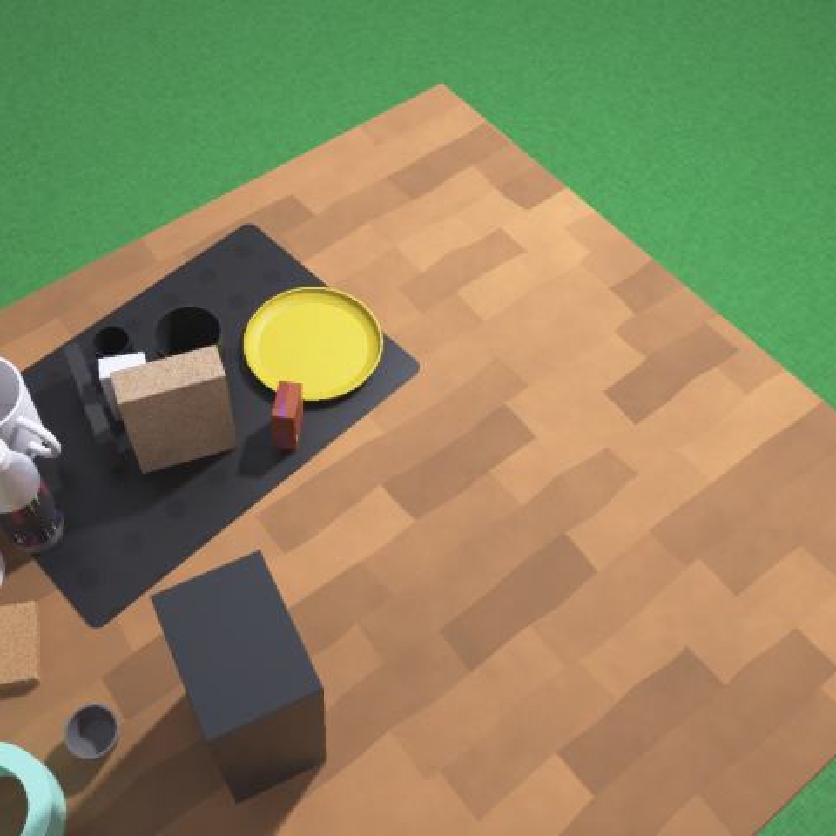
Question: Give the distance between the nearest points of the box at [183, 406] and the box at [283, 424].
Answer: About 0.04 m.

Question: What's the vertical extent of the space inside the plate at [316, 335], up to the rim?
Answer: About 0.01 m.

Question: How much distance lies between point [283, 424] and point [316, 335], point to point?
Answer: About 0.15 m.

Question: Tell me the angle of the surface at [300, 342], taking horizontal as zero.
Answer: About 0°.

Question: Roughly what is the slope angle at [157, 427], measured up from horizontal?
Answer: About 90°.

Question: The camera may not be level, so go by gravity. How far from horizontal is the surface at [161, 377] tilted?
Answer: About 0°.

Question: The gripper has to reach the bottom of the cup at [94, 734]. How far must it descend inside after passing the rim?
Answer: About 0.03 m.

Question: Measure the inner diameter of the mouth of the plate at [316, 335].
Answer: About 0.15 m.

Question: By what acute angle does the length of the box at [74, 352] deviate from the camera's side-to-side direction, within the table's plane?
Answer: About 63°.

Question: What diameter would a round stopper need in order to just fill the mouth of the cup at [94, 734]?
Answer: About 0.04 m.

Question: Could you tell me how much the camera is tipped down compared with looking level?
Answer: About 58°.

